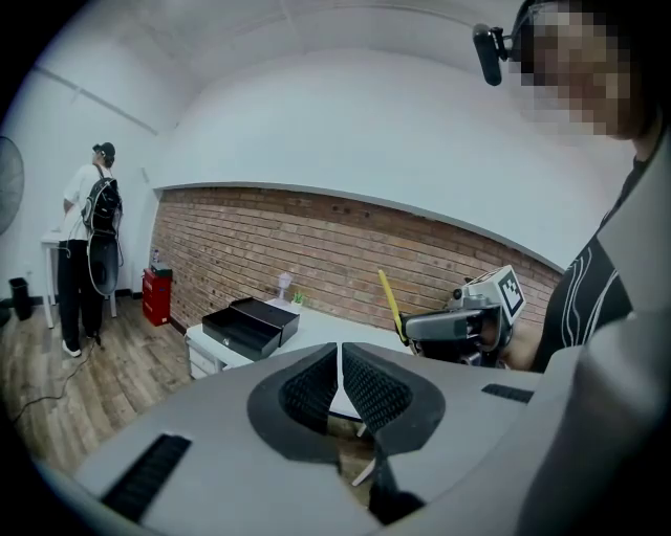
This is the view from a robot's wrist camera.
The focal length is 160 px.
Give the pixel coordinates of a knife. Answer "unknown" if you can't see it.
unknown

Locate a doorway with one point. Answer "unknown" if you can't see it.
unknown

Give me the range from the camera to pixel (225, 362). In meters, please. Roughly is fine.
0.34 metres

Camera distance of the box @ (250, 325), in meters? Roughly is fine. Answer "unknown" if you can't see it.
0.52 metres

